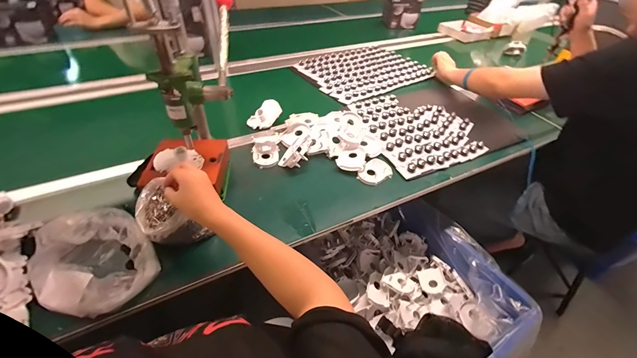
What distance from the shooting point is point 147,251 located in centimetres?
50.7

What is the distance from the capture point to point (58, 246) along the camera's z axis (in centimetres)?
49.3

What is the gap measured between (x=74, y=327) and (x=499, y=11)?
2075 millimetres

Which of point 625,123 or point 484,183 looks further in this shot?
point 484,183

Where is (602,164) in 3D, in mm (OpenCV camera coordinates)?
(801, -41, 812)

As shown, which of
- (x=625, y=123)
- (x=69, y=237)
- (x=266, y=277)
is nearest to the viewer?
(x=266, y=277)

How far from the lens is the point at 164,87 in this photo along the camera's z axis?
49.1 centimetres

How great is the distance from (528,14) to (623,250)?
119.0cm

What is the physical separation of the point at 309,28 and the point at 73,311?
159.5 cm

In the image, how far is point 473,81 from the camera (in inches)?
36.76

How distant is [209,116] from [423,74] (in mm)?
862

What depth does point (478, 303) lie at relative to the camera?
70.2cm

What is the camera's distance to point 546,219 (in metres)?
0.89

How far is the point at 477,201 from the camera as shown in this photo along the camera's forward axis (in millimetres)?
1072

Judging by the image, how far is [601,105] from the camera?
32.08 inches

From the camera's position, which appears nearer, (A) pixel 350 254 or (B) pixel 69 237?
(B) pixel 69 237

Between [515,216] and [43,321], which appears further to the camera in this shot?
[515,216]

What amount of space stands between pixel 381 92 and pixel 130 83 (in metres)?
0.88

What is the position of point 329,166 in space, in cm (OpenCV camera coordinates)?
(2.8, -3.2, 72.7)

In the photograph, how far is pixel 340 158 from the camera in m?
0.74

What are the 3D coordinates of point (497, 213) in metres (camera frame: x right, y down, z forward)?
(0.662, 0.127, 1.068)

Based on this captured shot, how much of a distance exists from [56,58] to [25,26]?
131 millimetres

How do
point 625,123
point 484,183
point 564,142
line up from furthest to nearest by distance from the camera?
1. point 484,183
2. point 564,142
3. point 625,123
